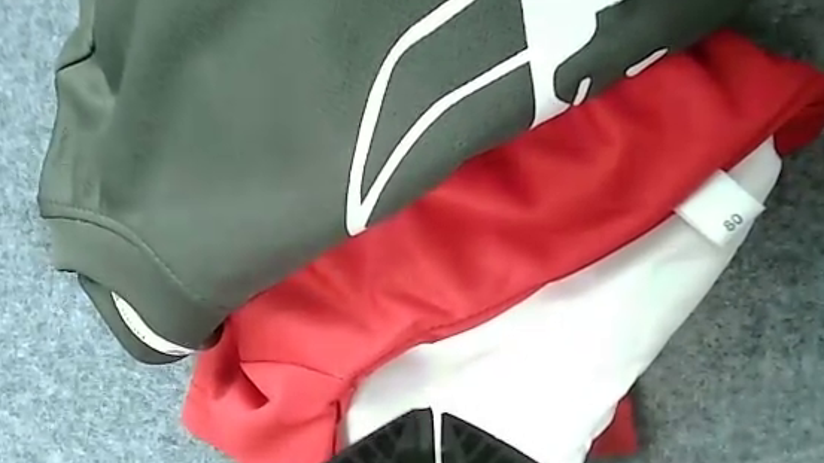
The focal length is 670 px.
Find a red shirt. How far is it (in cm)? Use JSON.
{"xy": [520, 238], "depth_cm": 17.8}
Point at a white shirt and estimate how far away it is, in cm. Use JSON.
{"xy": [537, 358], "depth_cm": 19.0}
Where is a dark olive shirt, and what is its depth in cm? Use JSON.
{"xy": [298, 119], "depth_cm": 16.6}
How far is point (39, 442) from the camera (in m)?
0.29
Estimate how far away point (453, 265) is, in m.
0.18
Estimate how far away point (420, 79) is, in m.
0.16
